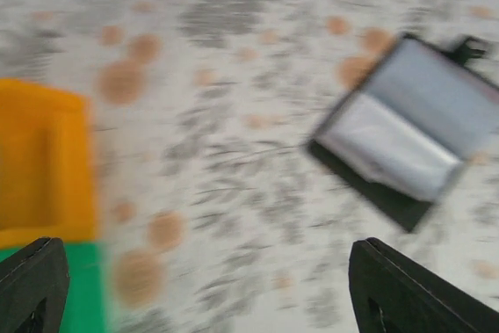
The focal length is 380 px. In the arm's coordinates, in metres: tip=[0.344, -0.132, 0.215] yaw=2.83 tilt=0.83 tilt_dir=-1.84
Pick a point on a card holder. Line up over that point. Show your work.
Card holder: at (398, 138)
Spot straight below the gripper: (226, 273)
Error right in the image ≈ 0.146 m
Error up in the image ≈ 0.103 m
Image right, in the arm's axes = (cos(yaw), sin(yaw)) = (cos(2.83), sin(2.83)) = (-0.952, 0.307)
Image up, in the arm's axes = (-sin(yaw), cos(yaw)) = (-0.307, -0.952)
Move = error right × image right + error up × image up = 0.146 × (-0.952, 0.307) + 0.103 × (-0.307, -0.952) = (-0.171, -0.053) m
Goal = tip + move = (0.344, -0.132) + (-0.171, -0.053) = (0.173, -0.185) m
Length of the move = √((-0.171)² + (-0.053)²) = 0.179 m
Lined up before moving (within 0.02 m)? 0.179 ≥ 0.02, so no
